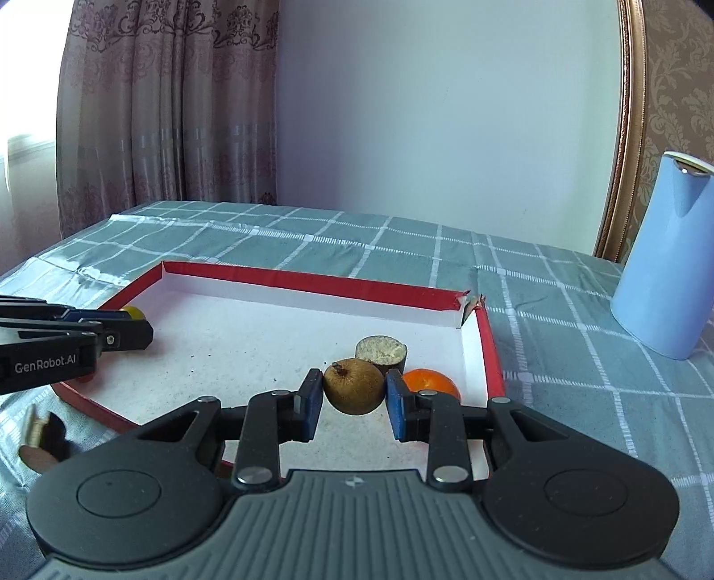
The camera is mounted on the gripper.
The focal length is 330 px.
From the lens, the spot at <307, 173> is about 123.6 centimeters away.
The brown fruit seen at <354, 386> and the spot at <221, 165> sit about 122.6 centimeters from each other.
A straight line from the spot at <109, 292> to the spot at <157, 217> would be 32.3 centimeters long.
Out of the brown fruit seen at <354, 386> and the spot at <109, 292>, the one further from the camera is the spot at <109, 292>.
